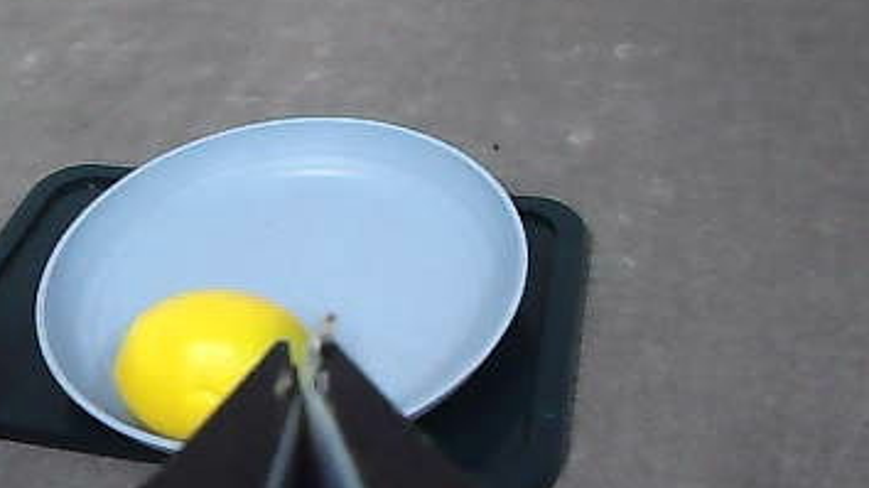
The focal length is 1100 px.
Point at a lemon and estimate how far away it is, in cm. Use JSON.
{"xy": [195, 344], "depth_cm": 37.9}
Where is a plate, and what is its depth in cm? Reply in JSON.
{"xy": [364, 221], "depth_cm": 49.3}
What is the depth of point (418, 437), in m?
0.103
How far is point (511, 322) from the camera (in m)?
0.444
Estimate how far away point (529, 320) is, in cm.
44.4
